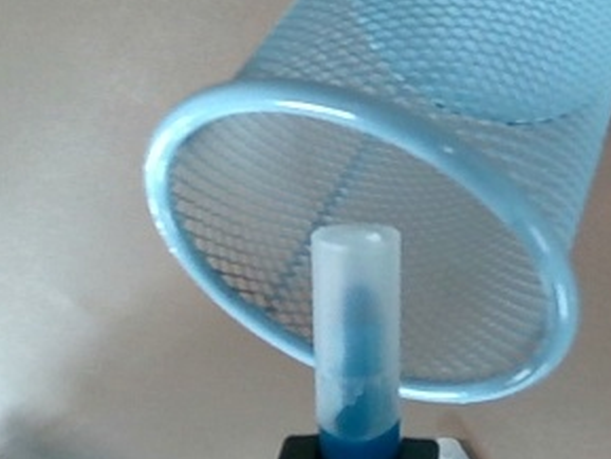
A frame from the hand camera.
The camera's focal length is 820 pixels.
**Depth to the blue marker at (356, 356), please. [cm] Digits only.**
14.2

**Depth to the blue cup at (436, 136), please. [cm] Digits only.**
12.3

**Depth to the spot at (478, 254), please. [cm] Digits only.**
19.4

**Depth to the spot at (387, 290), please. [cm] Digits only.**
14.2

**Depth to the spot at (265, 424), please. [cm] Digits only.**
50.7

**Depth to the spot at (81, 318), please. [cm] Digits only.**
50.5

